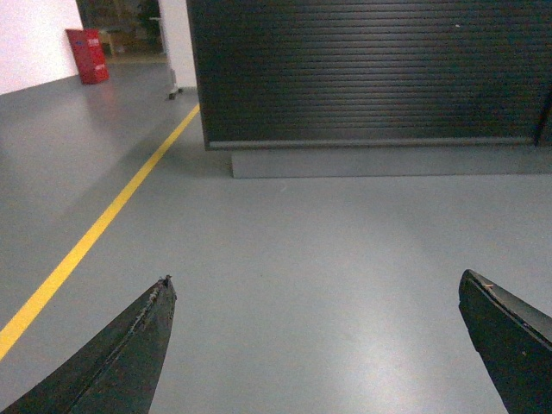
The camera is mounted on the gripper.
Depth estimate for the spot at (x=471, y=328), please. Use cm. Answer: About 9.3 cm
what depth is the spot at (x=350, y=13) at
Use cm. Answer: About 118.2 cm
Give the depth of the spot at (x=381, y=93) relative to the camera. Use cm. Answer: About 131.7 cm
Is the distance from the camera to the spot at (x=289, y=375) greater than the distance to the spot at (x=226, y=141)? Answer: No
Checking: how far is the spot at (x=204, y=126) from my camera right now? Use cm. Answer: About 141.5 cm
